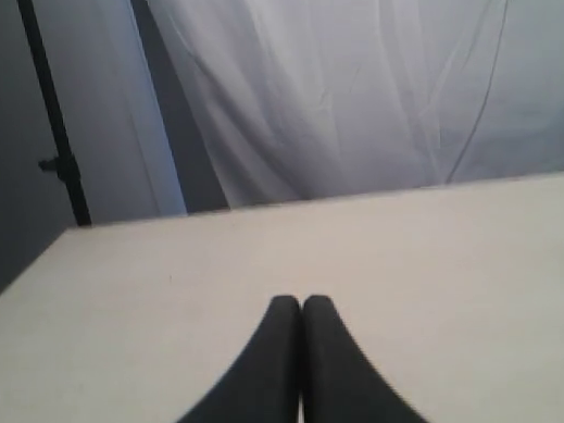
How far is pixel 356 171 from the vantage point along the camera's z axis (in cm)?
82.4

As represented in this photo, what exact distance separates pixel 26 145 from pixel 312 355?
0.960 m

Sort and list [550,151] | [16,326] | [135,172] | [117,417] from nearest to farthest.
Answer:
[117,417], [16,326], [550,151], [135,172]

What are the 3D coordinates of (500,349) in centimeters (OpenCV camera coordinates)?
(16.3, 10.2, 40.1)

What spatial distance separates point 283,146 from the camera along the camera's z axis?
837 mm

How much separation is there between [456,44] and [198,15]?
0.370 metres

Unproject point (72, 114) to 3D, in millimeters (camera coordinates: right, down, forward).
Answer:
(-345, -160, 890)

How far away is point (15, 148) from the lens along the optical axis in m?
0.942

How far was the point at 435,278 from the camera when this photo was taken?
494 mm

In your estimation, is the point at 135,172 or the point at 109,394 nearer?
the point at 109,394

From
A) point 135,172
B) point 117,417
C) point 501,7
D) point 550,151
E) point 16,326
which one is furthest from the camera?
point 135,172

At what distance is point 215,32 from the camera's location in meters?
0.781

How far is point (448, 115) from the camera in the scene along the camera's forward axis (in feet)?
2.515

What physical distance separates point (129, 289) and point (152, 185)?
1.600 feet

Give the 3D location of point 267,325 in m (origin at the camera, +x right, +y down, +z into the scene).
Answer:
(-0.003, 0.021, 0.101)

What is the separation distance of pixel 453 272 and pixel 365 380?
0.442 metres

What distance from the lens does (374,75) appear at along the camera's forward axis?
0.753 m

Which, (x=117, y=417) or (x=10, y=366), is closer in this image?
(x=117, y=417)

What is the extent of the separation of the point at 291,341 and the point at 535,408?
319 mm

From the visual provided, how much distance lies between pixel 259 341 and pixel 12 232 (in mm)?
1050

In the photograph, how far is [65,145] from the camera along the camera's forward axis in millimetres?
726

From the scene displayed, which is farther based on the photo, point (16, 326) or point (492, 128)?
point (492, 128)

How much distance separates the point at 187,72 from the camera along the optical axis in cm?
84.0
